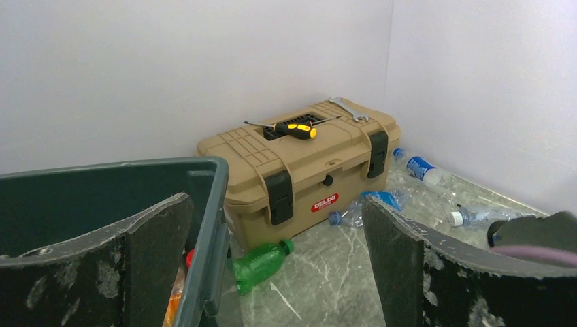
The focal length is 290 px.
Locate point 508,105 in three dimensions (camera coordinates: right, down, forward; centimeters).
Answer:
(53.5, -14.4, 70.4)

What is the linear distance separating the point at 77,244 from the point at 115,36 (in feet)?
1.830

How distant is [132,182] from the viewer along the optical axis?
331mm

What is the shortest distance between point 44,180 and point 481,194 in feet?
2.904

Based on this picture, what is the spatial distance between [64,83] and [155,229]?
543 mm

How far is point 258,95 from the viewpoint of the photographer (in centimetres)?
72.3

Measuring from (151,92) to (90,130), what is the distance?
0.132m

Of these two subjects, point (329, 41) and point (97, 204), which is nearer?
point (97, 204)

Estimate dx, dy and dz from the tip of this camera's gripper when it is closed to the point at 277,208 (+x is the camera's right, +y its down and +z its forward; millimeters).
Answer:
(-13, 65, 410)

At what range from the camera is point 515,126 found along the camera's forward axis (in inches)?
27.91

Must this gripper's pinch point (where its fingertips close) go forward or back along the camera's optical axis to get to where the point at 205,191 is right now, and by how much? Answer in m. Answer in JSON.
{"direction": "forward", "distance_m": 0.181}

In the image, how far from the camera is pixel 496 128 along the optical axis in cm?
74.4

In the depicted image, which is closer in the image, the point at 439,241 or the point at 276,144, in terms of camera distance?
the point at 439,241

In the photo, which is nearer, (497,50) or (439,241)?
(439,241)

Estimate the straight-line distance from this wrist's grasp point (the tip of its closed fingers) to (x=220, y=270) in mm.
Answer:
101

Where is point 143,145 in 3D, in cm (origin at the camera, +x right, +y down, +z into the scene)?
(-30.3, -4.2, 61.5)

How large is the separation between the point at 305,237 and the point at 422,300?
0.608 metres

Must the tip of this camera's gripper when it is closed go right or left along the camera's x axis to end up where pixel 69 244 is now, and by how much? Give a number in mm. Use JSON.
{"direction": "left", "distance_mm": 57}

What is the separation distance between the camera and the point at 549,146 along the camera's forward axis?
66.7cm

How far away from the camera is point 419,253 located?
8.5 cm

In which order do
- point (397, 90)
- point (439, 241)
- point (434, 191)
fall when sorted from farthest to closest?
point (397, 90) > point (434, 191) > point (439, 241)

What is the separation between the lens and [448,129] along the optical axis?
2.798 feet

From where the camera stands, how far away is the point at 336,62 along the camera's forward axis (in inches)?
32.22

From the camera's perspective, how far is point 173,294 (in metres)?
0.334

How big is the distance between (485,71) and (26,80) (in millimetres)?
951

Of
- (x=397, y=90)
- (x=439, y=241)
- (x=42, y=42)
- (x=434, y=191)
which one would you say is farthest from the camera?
(x=397, y=90)

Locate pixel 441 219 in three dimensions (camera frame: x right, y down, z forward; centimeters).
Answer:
(36.5, 12.7, 69.1)
